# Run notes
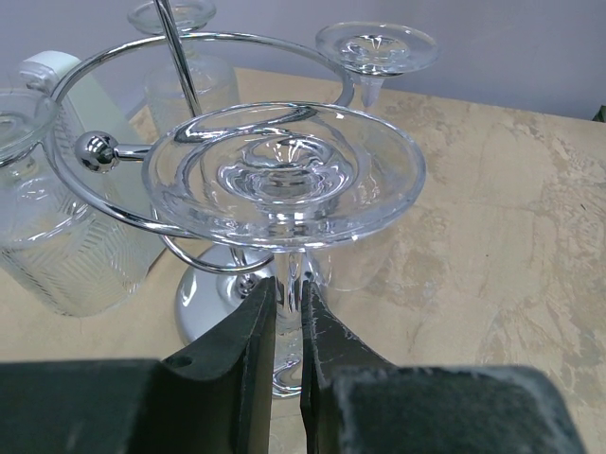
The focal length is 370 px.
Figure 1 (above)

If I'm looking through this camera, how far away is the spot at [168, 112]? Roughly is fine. 26 cm
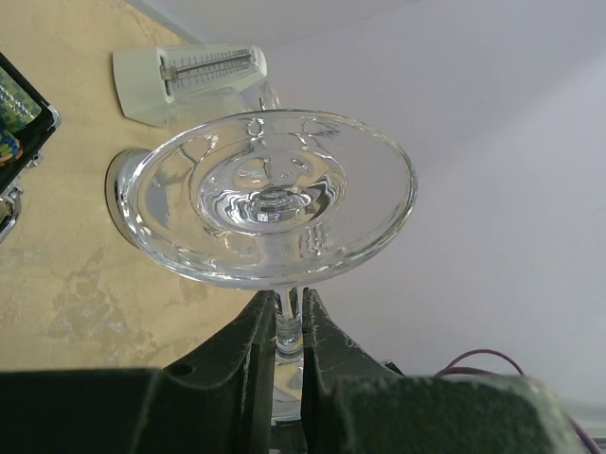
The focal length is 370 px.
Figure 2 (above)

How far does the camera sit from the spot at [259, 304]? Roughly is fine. 11 cm
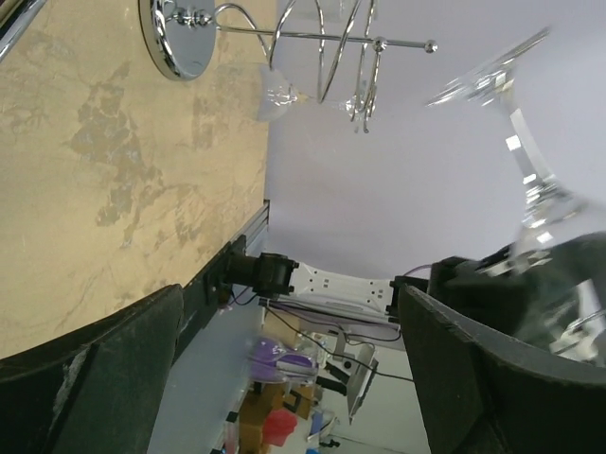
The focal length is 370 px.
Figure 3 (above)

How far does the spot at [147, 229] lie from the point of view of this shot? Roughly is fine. 47 cm
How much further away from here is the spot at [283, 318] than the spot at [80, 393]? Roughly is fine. 109 cm
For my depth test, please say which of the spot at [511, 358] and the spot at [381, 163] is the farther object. the spot at [381, 163]
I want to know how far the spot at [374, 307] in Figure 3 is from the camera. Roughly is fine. 69 cm
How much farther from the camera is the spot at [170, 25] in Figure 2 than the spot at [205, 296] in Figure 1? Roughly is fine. 33 cm
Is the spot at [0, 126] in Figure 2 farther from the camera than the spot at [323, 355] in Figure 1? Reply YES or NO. YES
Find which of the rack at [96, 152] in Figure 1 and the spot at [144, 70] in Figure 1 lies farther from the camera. the spot at [144, 70] in Figure 1
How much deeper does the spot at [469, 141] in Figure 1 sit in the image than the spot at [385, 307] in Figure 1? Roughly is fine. 16 cm
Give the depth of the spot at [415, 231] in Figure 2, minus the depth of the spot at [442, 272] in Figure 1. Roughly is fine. 50 cm
